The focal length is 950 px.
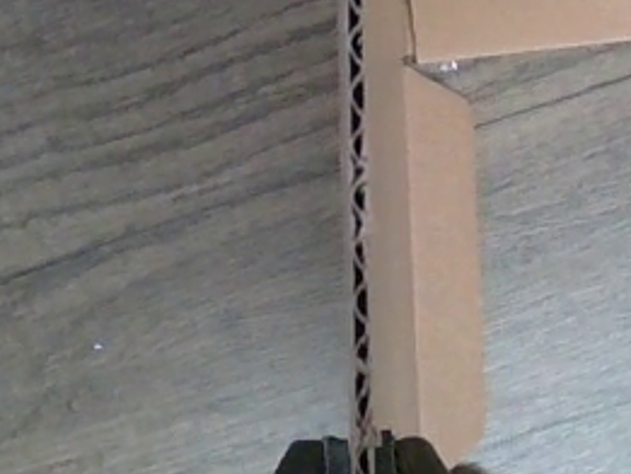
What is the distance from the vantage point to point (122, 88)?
1.003 ft

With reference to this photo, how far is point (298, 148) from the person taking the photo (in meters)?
0.304

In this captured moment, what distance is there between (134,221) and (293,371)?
7.0cm

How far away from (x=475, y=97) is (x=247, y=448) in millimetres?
133

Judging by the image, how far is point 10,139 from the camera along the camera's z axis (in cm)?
30.8

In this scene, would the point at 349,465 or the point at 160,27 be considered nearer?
the point at 349,465

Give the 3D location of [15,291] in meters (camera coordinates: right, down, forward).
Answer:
(-0.096, 0.017, 0.310)

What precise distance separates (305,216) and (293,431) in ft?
0.224

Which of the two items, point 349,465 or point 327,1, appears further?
point 327,1

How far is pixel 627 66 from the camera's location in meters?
0.298

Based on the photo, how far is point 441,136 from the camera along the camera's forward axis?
0.287 m

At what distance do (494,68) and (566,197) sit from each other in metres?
0.047

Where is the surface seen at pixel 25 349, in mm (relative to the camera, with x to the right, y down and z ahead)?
(-92, 35, 311)

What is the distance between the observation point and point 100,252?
0.308 metres

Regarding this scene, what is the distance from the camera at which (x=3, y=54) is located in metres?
0.307

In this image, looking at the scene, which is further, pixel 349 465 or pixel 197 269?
pixel 197 269

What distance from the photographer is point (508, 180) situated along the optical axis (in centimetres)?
30.1

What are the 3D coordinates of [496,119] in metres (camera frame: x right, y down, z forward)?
(0.058, -0.038, 0.301)

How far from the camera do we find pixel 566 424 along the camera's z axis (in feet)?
0.997

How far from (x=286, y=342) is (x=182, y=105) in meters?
0.083

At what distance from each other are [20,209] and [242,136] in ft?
0.247
